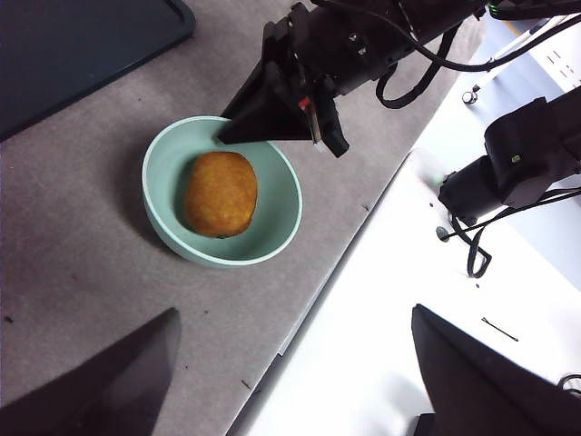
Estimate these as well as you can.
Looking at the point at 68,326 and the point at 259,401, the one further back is the point at 259,401.
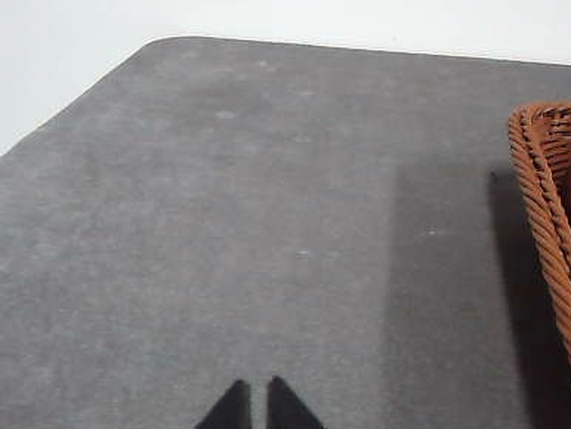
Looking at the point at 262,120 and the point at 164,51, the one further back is the point at 164,51.
